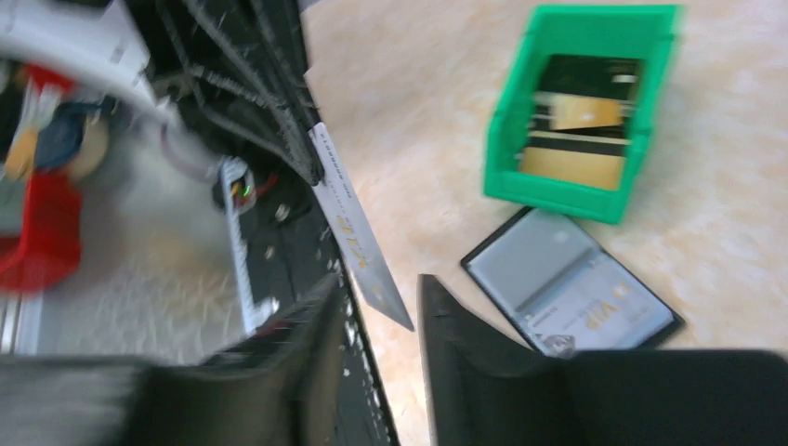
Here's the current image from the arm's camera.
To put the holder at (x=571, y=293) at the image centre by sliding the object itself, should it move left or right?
left
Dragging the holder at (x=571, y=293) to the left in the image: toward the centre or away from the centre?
toward the centre
